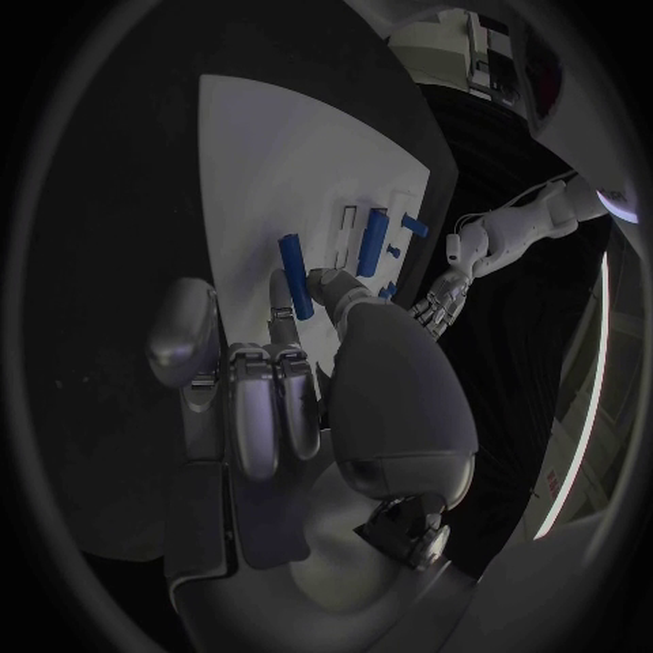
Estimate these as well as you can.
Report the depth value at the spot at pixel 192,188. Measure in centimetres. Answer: 7.4
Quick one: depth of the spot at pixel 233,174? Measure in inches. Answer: 3.3
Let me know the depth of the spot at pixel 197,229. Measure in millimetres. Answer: 88
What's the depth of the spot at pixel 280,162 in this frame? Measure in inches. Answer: 4.0
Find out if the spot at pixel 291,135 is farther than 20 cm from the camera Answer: no
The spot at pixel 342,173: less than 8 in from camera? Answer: yes
